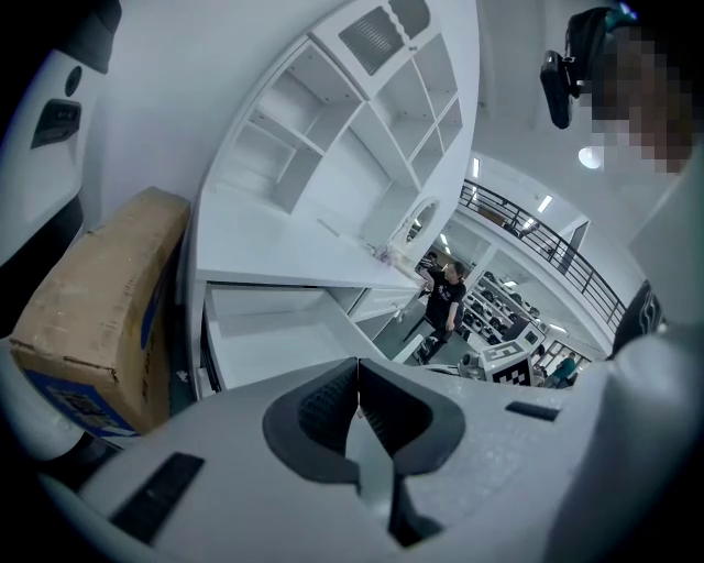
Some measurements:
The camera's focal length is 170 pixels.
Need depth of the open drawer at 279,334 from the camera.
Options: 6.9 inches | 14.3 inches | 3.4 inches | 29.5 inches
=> 14.3 inches
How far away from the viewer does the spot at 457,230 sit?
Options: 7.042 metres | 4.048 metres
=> 4.048 metres
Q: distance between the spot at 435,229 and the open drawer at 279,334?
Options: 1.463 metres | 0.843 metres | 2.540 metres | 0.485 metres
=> 2.540 metres
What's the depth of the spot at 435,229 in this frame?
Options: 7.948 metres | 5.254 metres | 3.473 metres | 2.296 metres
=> 2.296 metres
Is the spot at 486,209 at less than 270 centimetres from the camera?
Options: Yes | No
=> No
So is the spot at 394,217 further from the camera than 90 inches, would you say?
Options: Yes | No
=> No
